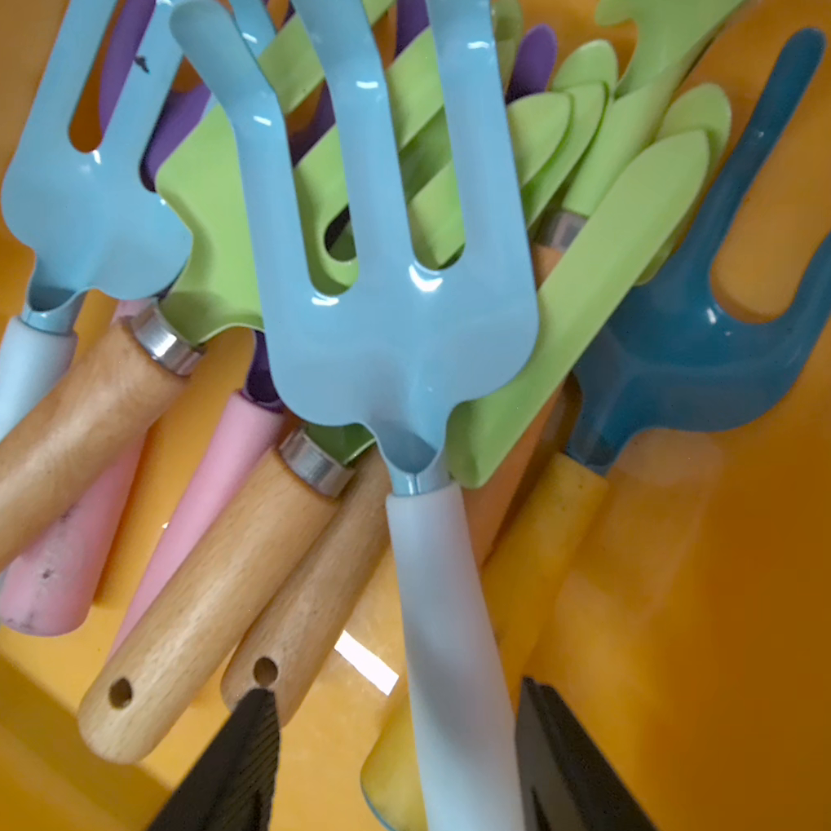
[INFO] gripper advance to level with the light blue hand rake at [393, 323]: 6.4 cm
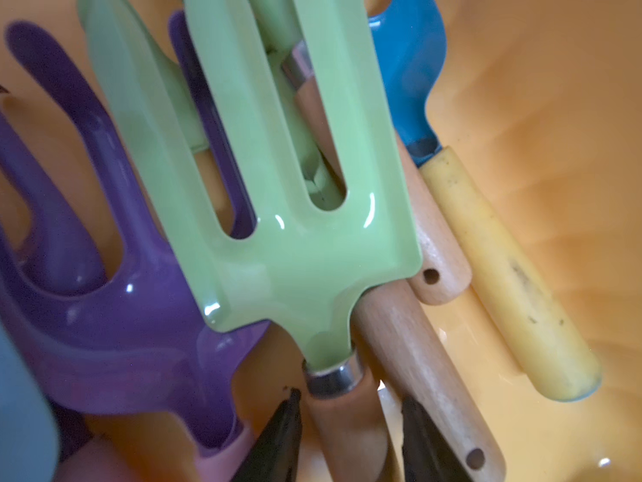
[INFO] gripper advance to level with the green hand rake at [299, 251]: 1.0 cm
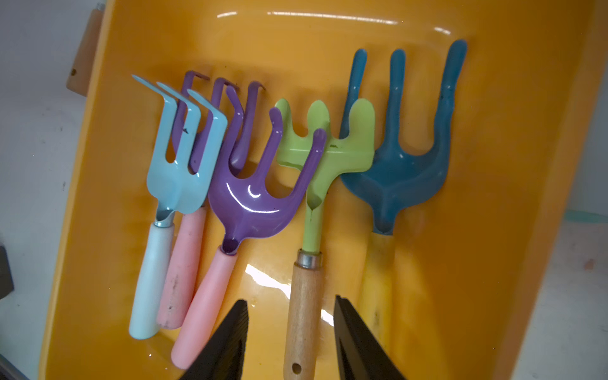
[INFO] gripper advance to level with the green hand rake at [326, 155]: 8.3 cm
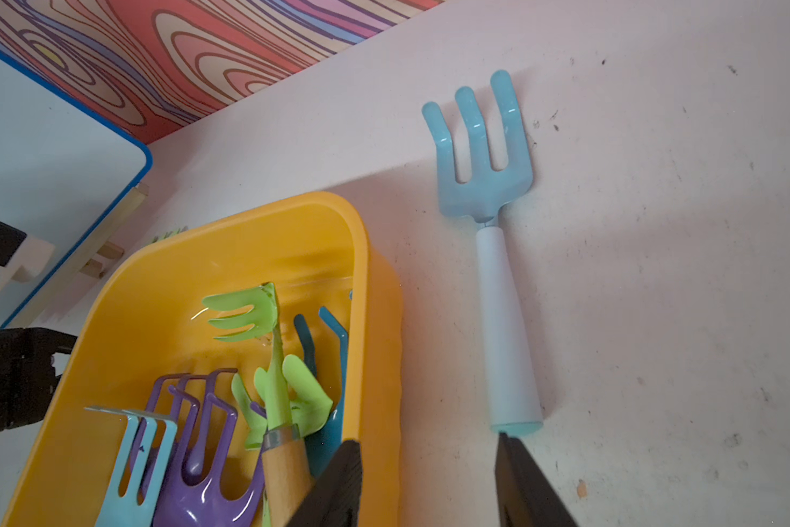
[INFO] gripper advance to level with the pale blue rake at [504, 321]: 9.1 cm
